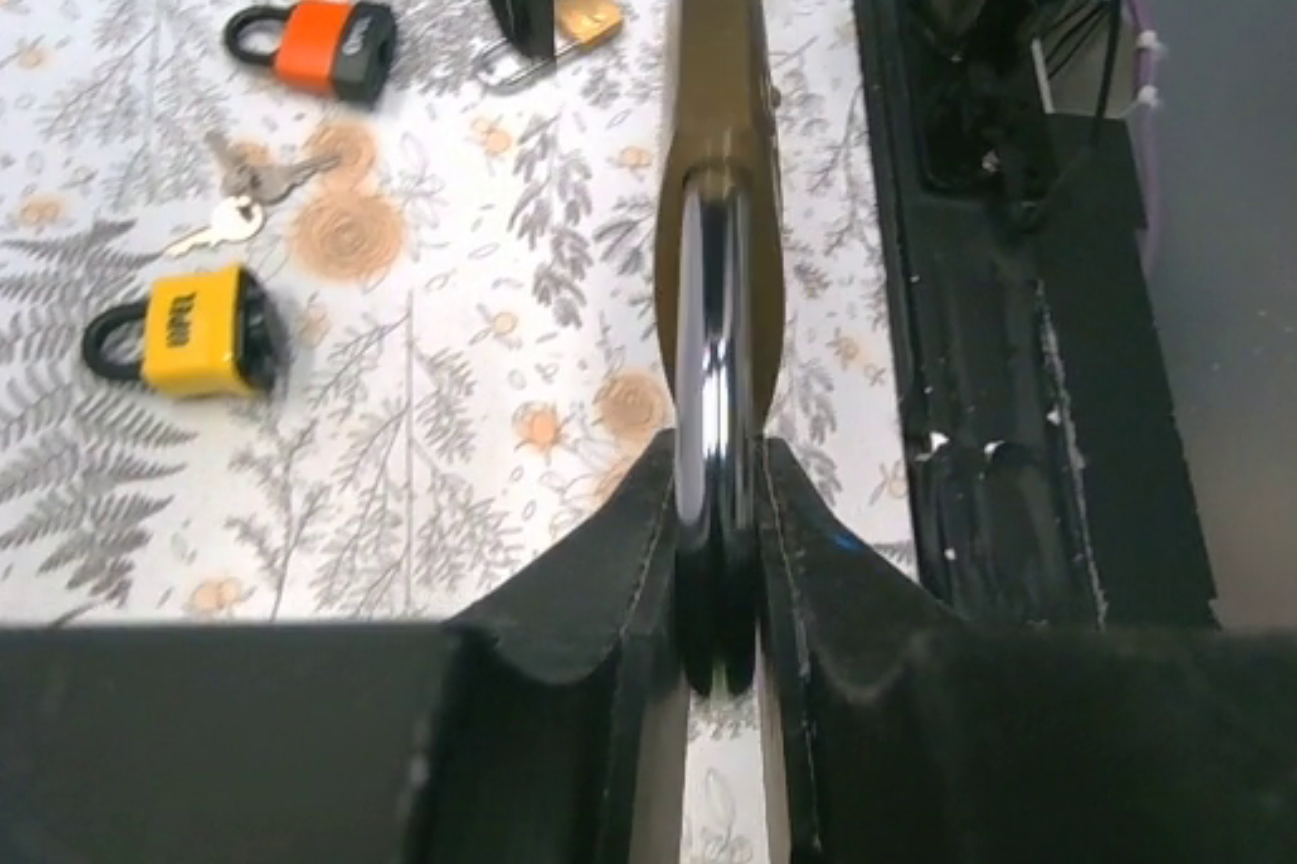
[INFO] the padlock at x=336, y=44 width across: 4 cm
